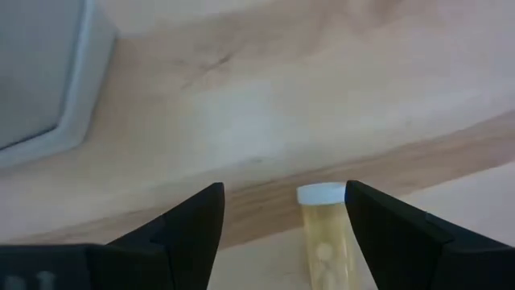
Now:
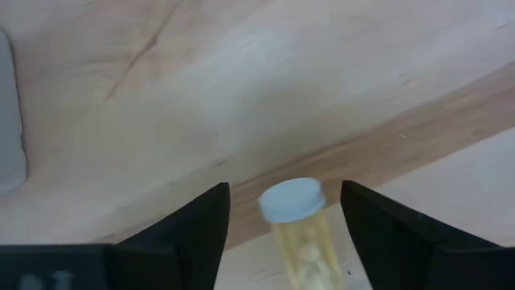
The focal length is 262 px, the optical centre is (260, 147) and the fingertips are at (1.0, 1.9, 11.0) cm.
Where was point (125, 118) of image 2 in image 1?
[187, 110]
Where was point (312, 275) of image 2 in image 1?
[326, 274]
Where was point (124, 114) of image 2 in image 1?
[187, 107]
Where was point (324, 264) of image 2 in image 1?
[340, 262]
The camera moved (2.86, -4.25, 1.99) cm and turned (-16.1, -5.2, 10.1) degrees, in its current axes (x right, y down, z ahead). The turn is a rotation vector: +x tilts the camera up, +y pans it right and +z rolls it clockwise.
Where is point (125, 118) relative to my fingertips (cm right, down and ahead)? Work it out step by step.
Match in image 1: (187, 110)
Lens distortion: small
With the camera's turn undone = (187, 110) rotated by (16.1, 5.2, -10.1) degrees = (195, 44)
Disparity in y = 44 - 118 = -74 px
Pixels from centre = 44 - 147 = -103 px
Depth = (focal length * move down - pixels from centre * move ahead) / disparity = (262 * (-4.25) - (-103) * 1.99) / (-74) = (-1113.5 - (-204.97)) / (-74) = -908.53 / (-74) = 12.3 cm
Right of the camera = (x - centre x) * depth / focal length = (125 - 260) * 12.3 / 262 = -6.3 cm
Down from the camera = (y - centre y) * depth / focal length = (118 - 147) * 12.3 / 262 = -1.4 cm
From the fingertips = (right, down, depth) - fingertips = (-6.3, -1.4, 12.3) - (1.0, 1.9, 11.0) = (-7.3, -3.3, 1.3) cm
Between the fingers? no
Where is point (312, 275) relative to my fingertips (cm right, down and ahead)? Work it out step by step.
Match in image 1: (326, 274)
Lens distortion: small
With the camera's turn undone = (326, 274) rotated by (16.1, 5.2, -10.1) degrees = (359, 180)
Disparity in y = 180 - 275 = -95 px
Pixels from centre = 180 - 147 = 33 px
Depth = (focal length * move down - pixels from centre * move ahead) / disparity = (262 * (-4.25) - 33 * 1.99) / (-95) = (-1113.5 - 65.67) / (-95) = -1179.17 / (-95) = 12.4 cm
Right of the camera = (x - centre x) * depth / focal length = (312 - 260) * 12.4 / 262 = 2.5 cm
Down from the camera = (y - centre y) * depth / focal length = (275 - 147) * 12.4 / 262 = 6.1 cm
From the fingertips = (right, down, depth) - fingertips = (2.5, 6.1, 12.4) - (1.0, 1.9, 11.0) = (1.5, 4.2, 1.4) cm
Between the fingers? no
